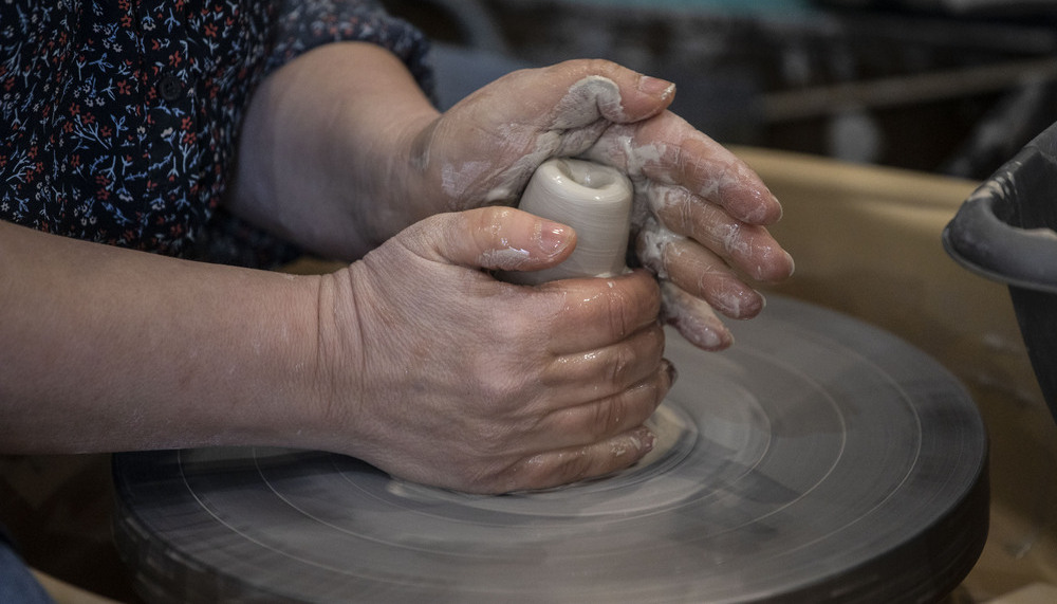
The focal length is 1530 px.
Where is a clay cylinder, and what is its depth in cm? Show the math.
Location: (582, 213)
Edge pixels: (573, 159), (590, 276)
Span in pixels = sqrt((590 - 573)^2 + (276 - 159)^2) = 118 px
Physical span: about 4.6 cm
Depth = focal length * physical span / span in pixels = 1530 * 4.6 / 118 = 59.6 cm
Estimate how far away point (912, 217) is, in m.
0.80
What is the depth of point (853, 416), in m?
0.64
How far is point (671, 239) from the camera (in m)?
0.62
